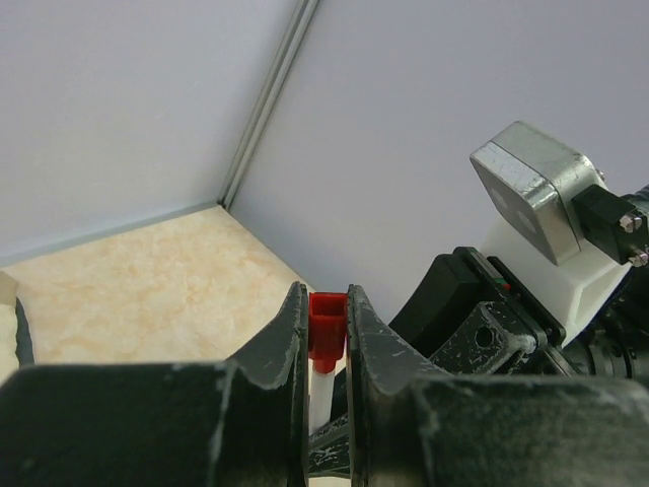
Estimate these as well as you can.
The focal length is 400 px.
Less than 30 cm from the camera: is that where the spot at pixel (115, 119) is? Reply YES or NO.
NO
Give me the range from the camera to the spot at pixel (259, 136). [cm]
84.7 cm
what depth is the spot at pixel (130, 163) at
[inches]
25.4 in
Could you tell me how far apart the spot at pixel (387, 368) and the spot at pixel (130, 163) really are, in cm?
68.2 cm
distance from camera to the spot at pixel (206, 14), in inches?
22.7 in
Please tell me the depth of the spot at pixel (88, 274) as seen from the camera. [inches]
23.4 in
